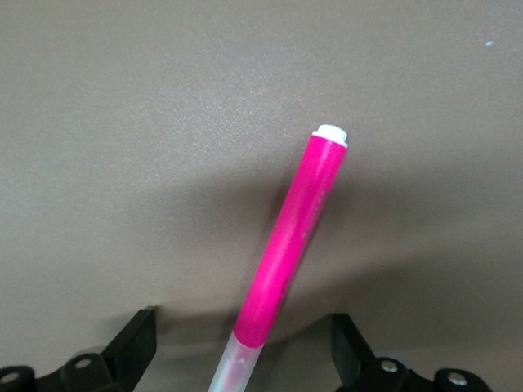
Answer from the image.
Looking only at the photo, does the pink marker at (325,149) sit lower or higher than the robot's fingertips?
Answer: The pink marker at (325,149) is higher in the photo.
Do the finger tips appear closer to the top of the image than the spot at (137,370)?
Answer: Yes.
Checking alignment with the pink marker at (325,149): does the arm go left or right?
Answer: I'm going with right.
